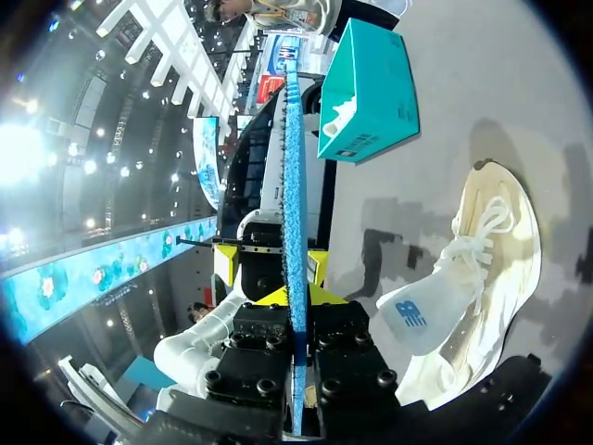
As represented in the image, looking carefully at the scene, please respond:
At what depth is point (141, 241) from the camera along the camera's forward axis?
14.554ft

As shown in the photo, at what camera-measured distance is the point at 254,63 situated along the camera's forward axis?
6.232 meters

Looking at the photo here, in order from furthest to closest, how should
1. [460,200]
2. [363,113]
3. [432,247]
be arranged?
[363,113], [432,247], [460,200]

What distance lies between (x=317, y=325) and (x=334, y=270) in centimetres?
76.5

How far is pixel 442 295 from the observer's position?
110 mm

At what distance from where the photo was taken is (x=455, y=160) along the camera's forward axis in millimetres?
220

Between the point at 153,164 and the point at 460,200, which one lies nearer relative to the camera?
the point at 460,200

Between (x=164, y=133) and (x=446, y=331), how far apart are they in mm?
7107

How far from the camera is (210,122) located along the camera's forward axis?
19.434 ft

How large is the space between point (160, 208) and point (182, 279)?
2778 millimetres

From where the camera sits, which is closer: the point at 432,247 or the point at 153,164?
the point at 432,247

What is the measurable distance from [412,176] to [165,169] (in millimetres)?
6946

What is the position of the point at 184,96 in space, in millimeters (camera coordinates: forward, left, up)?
(5269, 4189, 4213)

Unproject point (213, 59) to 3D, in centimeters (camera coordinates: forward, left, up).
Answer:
(579.2, 368.6, 649.2)

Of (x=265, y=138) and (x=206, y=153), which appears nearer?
(x=265, y=138)

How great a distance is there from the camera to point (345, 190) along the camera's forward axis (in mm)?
776

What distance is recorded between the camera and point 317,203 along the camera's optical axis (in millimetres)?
2572

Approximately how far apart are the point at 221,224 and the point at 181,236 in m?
4.977

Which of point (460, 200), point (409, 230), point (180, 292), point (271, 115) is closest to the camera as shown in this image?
point (460, 200)

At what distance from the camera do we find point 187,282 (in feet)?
20.178

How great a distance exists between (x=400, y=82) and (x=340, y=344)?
0.434 m

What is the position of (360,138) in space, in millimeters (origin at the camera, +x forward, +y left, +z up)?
(409, -136, 170)

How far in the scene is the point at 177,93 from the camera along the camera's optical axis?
4885mm
